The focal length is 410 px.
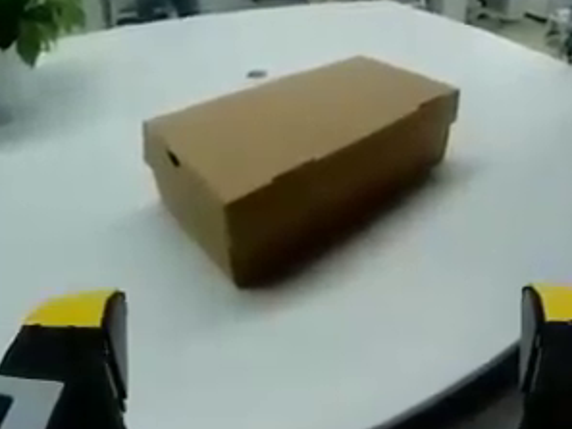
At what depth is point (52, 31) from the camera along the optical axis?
0.56 metres

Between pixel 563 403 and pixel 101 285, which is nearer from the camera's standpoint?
pixel 563 403

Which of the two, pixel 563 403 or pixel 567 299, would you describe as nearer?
pixel 563 403

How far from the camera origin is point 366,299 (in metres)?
0.32

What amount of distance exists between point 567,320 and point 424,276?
0.839 feet

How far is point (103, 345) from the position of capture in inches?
3.57

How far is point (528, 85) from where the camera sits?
2.105 ft

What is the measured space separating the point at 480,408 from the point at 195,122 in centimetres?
34.4

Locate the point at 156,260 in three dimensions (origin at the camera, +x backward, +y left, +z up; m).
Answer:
(-0.354, 0.115, -0.045)

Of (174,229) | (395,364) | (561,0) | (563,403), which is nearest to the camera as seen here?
(563,403)

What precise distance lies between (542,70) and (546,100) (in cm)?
19.3

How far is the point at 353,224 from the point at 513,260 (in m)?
0.15

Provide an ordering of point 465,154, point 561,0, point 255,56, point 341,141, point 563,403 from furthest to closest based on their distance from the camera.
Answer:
1. point 561,0
2. point 255,56
3. point 465,154
4. point 341,141
5. point 563,403

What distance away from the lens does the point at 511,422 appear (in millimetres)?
251

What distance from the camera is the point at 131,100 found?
24.71 inches

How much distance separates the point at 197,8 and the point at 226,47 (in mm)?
2474

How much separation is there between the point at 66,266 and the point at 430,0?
3.98 m

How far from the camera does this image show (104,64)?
0.79m

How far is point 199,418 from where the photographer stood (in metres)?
0.24

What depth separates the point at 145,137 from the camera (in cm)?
36.7

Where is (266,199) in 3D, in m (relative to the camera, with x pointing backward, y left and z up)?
(-0.291, 0.014, 0.011)

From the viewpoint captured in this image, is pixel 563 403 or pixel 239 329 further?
pixel 239 329

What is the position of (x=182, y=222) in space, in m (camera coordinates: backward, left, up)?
(-0.381, 0.099, -0.010)
